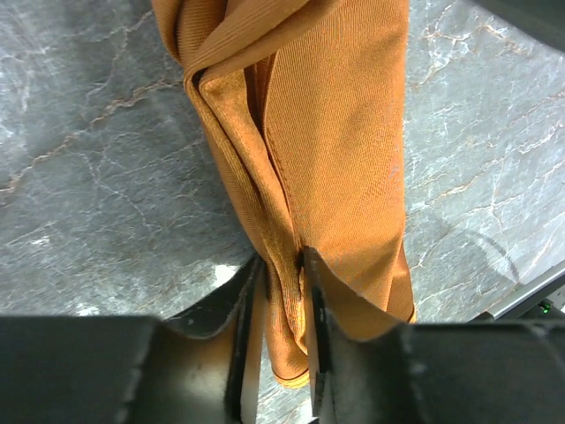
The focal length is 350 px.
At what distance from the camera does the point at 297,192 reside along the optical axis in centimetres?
13.4

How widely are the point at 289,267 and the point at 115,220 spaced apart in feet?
0.213

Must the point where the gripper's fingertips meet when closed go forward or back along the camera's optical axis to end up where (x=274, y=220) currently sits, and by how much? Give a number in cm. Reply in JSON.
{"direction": "back", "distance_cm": 2.4}

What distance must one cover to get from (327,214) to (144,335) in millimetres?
116

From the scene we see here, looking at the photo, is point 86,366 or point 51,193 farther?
point 51,193

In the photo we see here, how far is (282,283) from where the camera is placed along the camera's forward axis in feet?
0.455

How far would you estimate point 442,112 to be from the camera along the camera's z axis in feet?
0.556

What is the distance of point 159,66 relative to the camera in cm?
9.8

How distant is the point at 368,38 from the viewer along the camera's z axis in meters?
0.122

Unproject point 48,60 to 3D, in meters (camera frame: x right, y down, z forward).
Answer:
(-0.059, -0.038, 0.085)

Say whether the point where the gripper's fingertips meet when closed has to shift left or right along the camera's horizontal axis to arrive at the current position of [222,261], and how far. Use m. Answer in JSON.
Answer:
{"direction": "left", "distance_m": 0.025}

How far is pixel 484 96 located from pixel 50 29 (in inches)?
7.43

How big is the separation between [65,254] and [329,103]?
10.2 centimetres

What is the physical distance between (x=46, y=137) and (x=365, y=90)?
0.106 metres

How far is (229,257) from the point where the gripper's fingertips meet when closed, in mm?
23

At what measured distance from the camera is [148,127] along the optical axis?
0.104 meters

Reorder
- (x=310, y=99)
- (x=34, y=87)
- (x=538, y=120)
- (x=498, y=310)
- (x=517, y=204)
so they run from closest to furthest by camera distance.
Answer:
1. (x=34, y=87)
2. (x=310, y=99)
3. (x=538, y=120)
4. (x=517, y=204)
5. (x=498, y=310)

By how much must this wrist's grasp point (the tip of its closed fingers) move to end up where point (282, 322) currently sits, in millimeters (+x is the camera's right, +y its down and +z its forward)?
(-1, 29, 0)

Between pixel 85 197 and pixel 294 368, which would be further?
pixel 294 368

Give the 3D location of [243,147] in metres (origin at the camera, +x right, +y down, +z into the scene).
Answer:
(-0.014, -0.021, 0.109)

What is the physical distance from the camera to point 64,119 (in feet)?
0.303

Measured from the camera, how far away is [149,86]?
9.9cm

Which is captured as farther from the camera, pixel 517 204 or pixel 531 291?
pixel 531 291

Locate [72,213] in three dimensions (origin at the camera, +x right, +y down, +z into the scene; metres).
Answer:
(-0.066, 0.000, 0.105)

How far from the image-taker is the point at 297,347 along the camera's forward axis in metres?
0.159

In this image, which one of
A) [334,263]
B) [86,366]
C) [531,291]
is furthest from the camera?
[531,291]

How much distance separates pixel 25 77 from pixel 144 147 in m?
0.033
